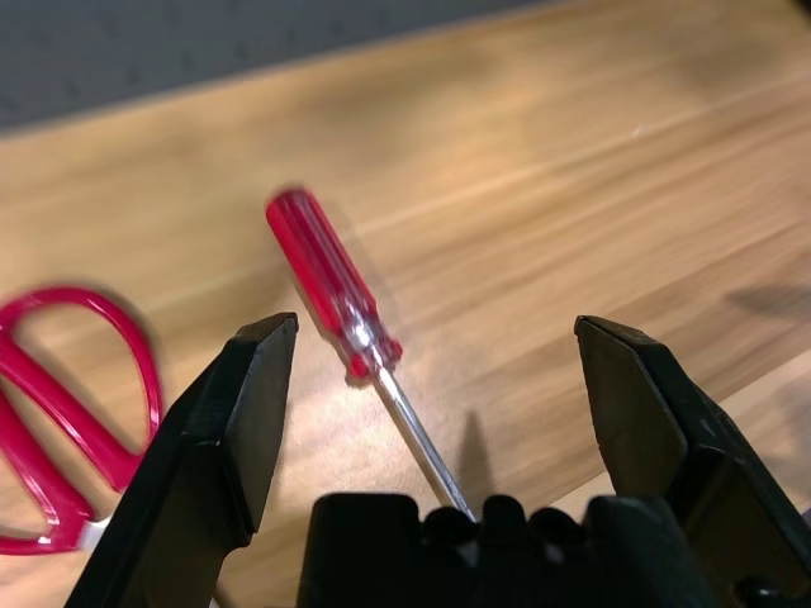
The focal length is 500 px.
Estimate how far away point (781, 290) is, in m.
0.24
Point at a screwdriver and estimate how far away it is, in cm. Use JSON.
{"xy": [322, 272], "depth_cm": 19.8}
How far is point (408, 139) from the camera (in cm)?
24.5
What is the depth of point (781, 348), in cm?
23.1
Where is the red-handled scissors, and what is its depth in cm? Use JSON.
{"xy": [76, 417], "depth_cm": 18.0}
